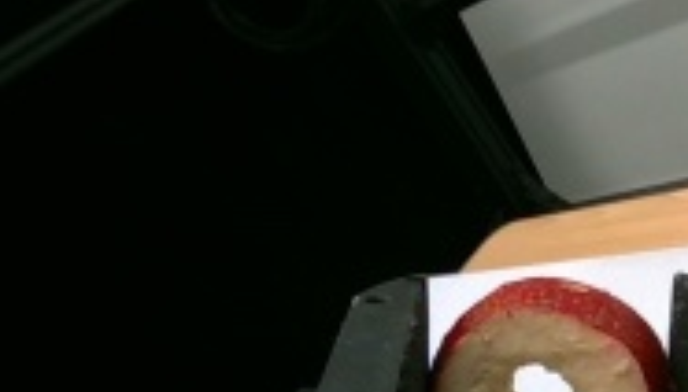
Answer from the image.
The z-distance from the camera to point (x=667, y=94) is 1.539m.
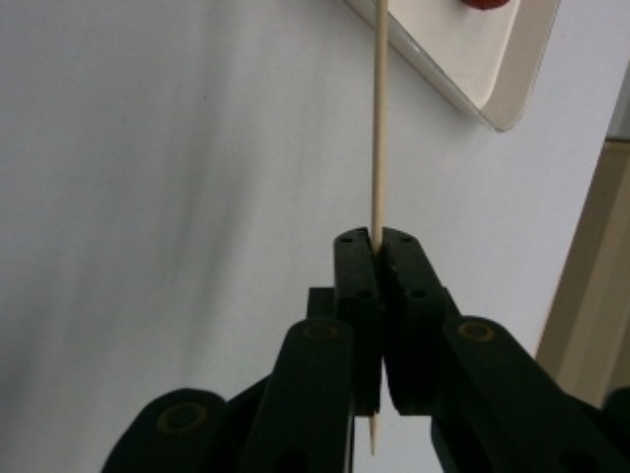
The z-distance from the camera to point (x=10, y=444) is 0.100m.
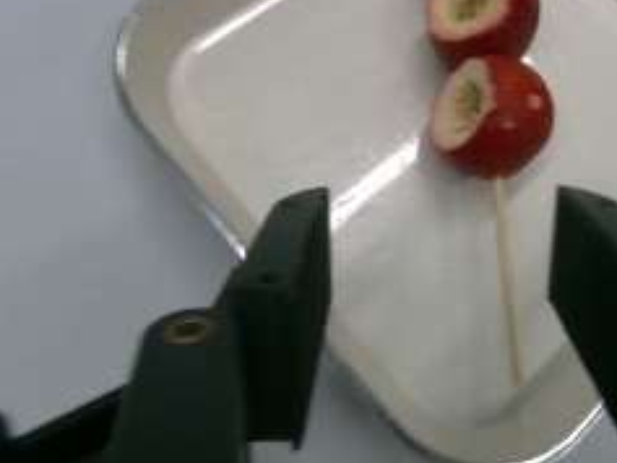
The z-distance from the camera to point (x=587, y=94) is 0.159m.
